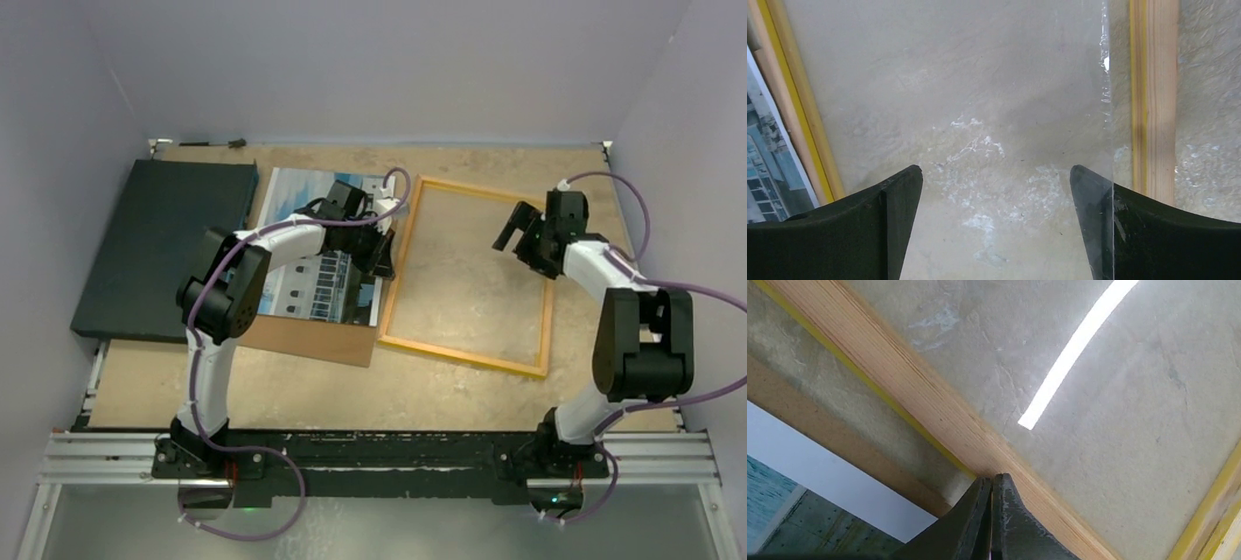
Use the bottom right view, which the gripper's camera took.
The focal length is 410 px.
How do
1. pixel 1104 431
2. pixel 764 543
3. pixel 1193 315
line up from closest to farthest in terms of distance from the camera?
pixel 764 543 < pixel 1104 431 < pixel 1193 315

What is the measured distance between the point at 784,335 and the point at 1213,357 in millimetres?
215

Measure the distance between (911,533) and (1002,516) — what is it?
0.065 metres

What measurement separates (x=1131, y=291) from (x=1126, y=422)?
6.5cm

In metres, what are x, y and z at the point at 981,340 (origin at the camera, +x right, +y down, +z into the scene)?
(-0.005, -0.032, 0.164)

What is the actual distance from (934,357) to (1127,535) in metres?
0.135

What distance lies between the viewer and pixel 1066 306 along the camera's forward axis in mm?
180

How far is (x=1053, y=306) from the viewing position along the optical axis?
17.7 cm

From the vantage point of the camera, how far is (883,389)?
0.144 meters

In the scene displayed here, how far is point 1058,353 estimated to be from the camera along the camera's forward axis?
0.180 metres

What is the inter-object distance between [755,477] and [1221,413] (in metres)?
0.234

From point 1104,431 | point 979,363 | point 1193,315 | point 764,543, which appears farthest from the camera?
point 1193,315

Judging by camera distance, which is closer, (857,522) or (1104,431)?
(857,522)

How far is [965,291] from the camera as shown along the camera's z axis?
15.9cm

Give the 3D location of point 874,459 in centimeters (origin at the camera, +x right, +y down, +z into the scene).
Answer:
(-4.2, 1.4, 14.7)

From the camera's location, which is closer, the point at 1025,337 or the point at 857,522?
the point at 857,522

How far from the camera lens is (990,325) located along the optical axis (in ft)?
0.542

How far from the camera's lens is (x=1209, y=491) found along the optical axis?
9.14 inches

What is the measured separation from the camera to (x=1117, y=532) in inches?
8.03

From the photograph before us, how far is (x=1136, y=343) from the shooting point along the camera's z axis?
20.0 centimetres

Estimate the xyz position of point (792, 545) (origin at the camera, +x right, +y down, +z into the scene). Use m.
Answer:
(-0.066, 0.042, 0.137)

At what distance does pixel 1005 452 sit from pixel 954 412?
2.8 cm

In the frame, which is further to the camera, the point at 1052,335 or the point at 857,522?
the point at 1052,335
